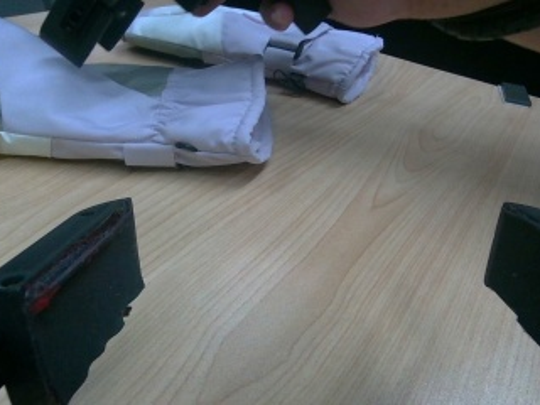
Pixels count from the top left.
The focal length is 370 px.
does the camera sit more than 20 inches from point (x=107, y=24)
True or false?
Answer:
False.
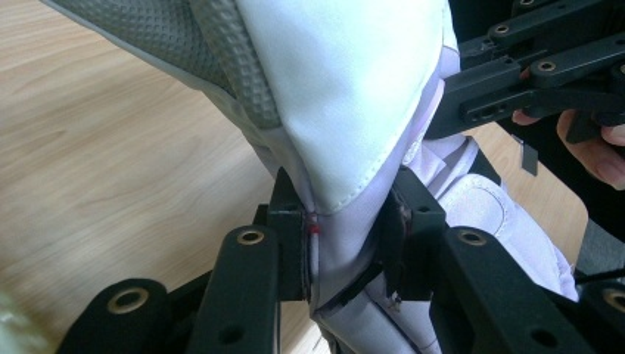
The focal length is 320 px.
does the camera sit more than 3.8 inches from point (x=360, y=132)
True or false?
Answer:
False.
